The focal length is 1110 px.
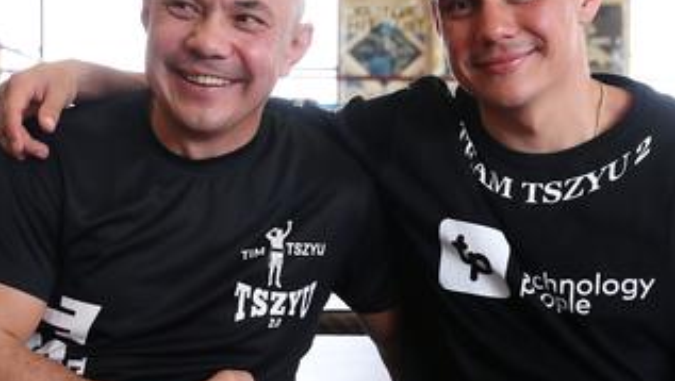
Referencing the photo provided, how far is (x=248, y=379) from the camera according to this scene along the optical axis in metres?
1.21

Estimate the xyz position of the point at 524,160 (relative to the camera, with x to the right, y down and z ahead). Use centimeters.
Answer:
(20, -3, 122)

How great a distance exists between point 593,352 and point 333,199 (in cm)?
33

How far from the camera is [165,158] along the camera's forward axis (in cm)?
125

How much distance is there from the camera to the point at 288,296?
4.16 feet

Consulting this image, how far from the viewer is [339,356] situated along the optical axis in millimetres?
3661

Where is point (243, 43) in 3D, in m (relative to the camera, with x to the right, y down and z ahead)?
(-0.10, -0.16, 1.21)

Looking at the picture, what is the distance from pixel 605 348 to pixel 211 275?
1.43 ft

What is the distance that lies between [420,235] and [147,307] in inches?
12.5

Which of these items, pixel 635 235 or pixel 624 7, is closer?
pixel 635 235

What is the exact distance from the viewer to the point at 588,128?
1.24 meters

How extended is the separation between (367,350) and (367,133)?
2.59 metres

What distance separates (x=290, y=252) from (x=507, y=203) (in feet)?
0.82

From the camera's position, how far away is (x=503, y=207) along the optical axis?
1217 millimetres

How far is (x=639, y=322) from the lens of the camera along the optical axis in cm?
120

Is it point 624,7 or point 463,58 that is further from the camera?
point 624,7

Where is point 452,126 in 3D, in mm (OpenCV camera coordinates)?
(133, -73, 1291)

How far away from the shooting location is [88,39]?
856 cm

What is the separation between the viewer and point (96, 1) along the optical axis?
28.2ft

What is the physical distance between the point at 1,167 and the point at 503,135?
56cm
